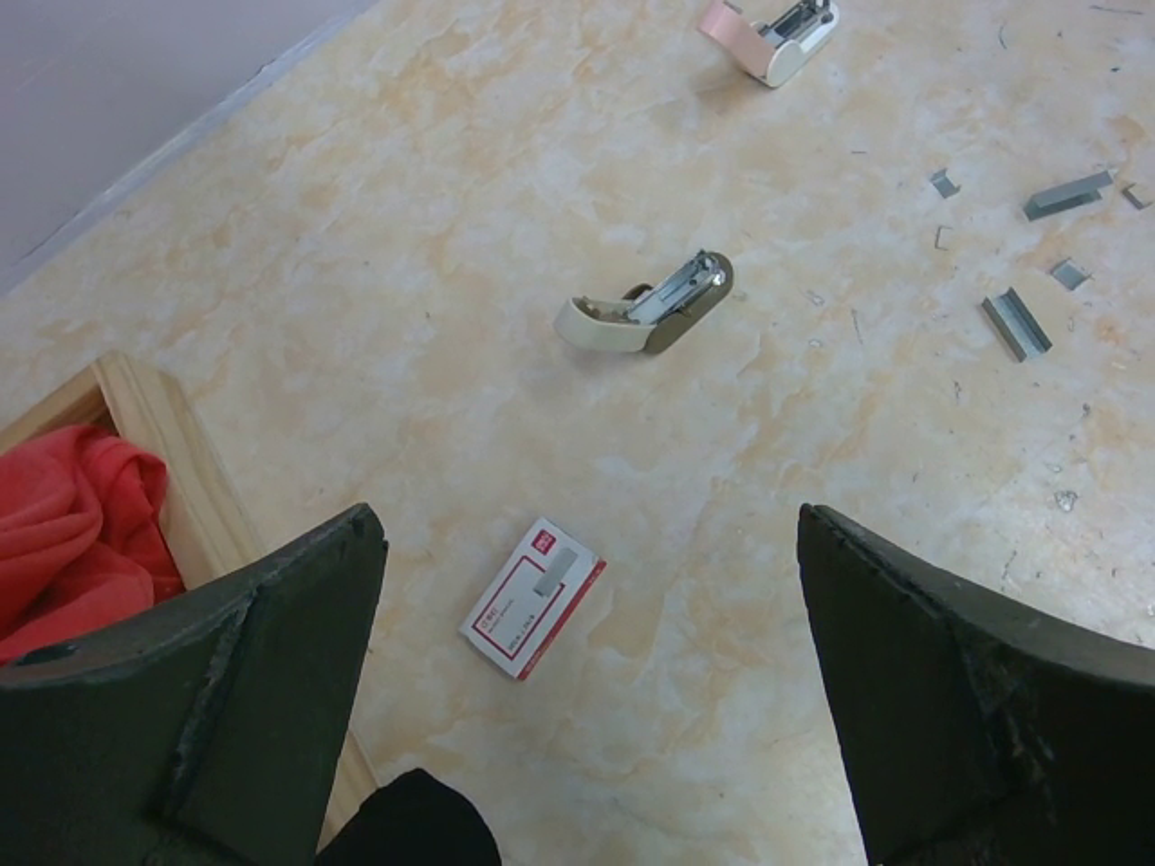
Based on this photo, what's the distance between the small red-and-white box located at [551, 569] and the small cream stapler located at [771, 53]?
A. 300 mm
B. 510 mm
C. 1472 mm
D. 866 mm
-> A
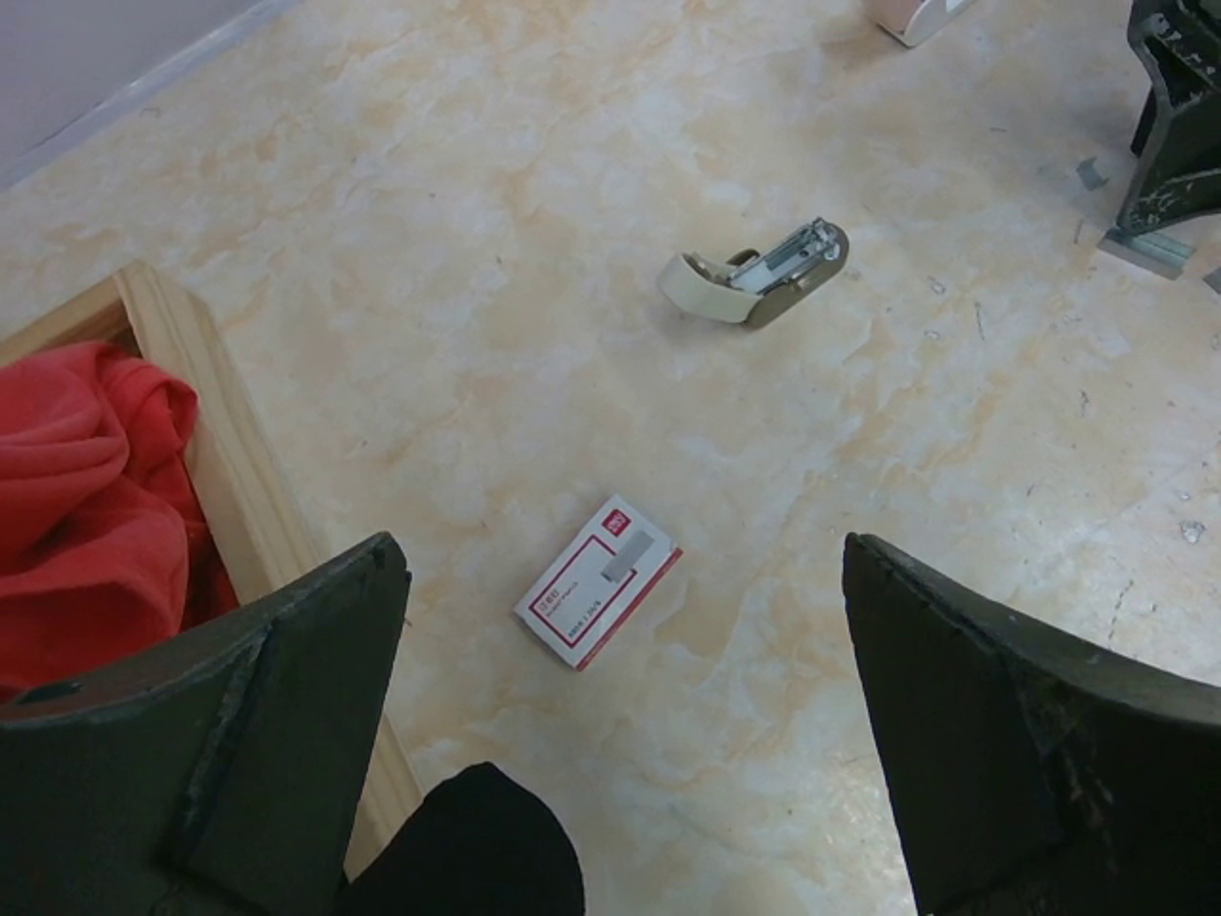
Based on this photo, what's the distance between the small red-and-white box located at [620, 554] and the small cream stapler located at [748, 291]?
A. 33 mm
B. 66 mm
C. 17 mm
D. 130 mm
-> D
